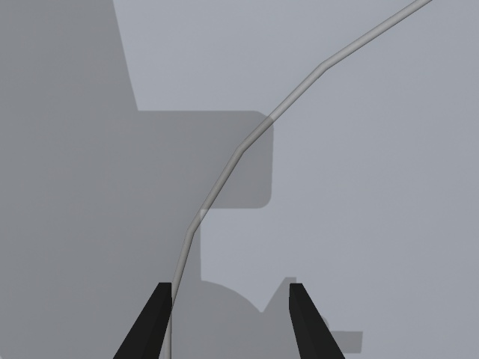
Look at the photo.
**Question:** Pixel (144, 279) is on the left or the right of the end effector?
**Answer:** Left

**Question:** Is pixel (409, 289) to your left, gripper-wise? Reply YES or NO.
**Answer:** NO

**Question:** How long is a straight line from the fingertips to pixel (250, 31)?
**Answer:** 97 millimeters

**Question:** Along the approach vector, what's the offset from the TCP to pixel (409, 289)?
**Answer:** 6 millimeters

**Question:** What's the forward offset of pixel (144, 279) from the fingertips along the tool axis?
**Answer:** 9 millimeters

